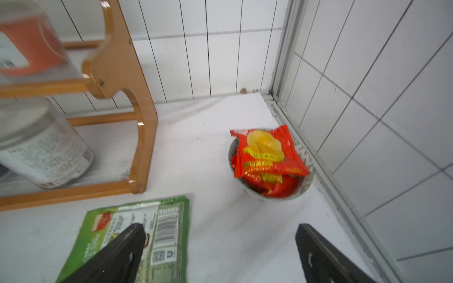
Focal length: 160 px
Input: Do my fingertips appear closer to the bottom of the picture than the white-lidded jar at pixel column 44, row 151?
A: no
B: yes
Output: B
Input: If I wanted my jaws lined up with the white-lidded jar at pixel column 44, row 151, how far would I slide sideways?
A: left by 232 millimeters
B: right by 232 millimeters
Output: A
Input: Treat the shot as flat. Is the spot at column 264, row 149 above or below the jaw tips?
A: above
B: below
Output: A
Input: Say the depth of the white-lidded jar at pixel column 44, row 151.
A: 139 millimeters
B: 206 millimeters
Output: B
